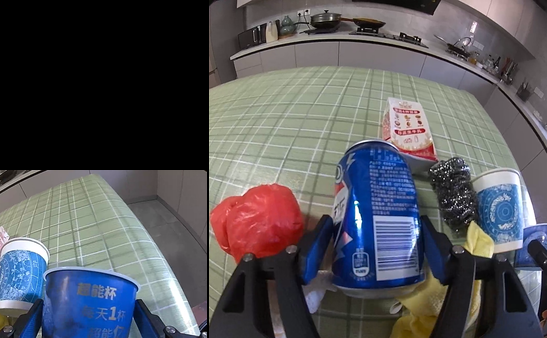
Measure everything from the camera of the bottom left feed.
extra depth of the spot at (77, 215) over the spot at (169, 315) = 0.136 meters.
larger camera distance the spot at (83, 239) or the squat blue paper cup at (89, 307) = The spot at (83, 239).
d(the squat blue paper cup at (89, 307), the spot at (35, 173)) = 1.524 meters.
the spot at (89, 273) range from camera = 0.082 meters.
